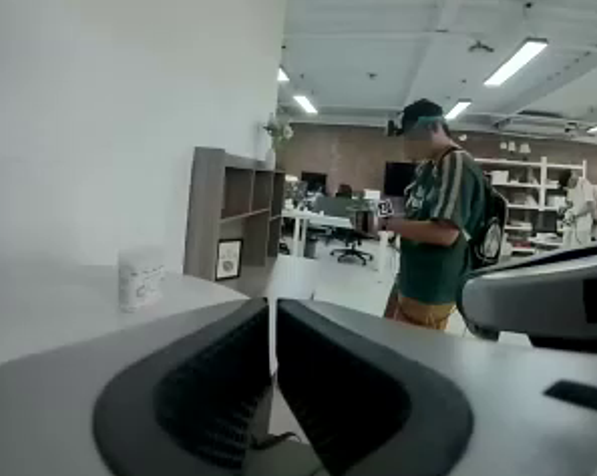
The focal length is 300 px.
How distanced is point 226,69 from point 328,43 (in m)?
2.543

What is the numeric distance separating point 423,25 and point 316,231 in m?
3.170

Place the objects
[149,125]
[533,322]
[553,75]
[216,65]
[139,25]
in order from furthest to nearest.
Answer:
1. [553,75]
2. [216,65]
3. [149,125]
4. [139,25]
5. [533,322]

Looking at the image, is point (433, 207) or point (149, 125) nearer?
point (149, 125)

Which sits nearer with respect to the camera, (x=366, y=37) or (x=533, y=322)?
(x=533, y=322)

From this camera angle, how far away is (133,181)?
2.669 feet

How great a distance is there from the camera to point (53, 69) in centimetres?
45.9

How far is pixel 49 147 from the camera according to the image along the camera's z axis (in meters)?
0.517

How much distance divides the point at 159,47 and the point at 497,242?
1.470m

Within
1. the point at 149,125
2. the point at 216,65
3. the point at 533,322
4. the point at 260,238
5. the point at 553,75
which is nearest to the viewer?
the point at 533,322

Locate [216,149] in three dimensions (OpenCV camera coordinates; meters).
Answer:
(-0.308, -0.322, 1.070)

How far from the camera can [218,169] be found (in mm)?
1084

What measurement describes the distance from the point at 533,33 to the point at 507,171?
2.531 m

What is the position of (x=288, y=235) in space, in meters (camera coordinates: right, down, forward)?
(-0.143, -0.024, 4.437)

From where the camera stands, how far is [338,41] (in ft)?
9.931

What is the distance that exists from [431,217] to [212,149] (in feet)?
2.890

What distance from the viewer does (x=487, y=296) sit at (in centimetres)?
12.8

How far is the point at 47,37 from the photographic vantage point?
41.5 centimetres

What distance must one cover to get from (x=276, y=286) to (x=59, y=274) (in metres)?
1.136

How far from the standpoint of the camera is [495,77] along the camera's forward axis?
110.64 inches

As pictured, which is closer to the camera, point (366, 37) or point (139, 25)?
point (139, 25)

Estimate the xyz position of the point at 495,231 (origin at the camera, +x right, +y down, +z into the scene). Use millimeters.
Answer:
(811, 10, 1175)

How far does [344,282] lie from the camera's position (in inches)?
148.95
